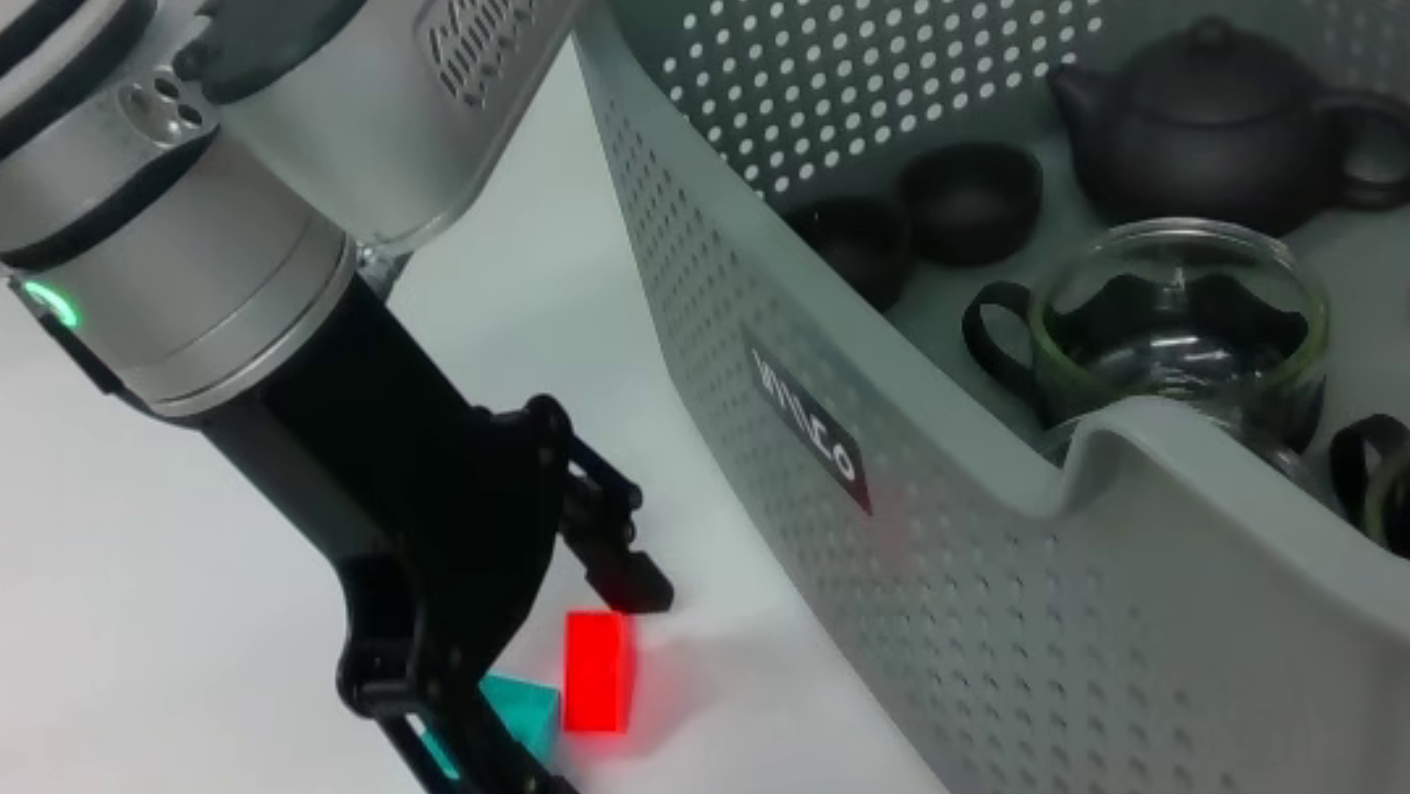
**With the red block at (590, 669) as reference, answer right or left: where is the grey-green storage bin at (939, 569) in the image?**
right

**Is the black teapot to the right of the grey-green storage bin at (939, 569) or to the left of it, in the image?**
right

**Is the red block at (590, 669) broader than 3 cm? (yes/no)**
no

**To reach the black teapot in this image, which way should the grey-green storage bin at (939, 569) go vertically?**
up

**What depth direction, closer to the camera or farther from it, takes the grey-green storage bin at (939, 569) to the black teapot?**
farther

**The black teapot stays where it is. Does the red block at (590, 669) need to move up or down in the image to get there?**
up

